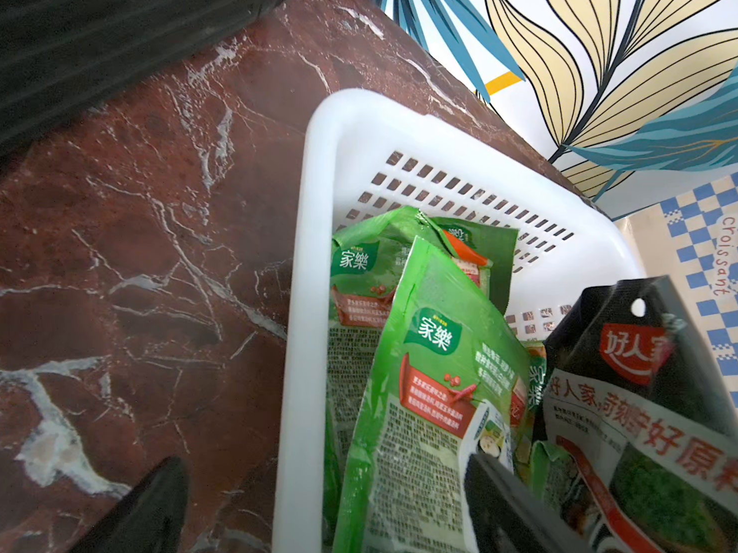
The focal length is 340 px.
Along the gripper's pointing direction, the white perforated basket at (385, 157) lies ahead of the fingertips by 11.7 centimetres.
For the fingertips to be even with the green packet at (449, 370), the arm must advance 5.7 centimetres.
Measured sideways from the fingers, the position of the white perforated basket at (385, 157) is 3.0 centimetres right.
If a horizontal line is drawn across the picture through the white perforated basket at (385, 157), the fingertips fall below it.
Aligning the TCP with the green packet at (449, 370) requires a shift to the right.
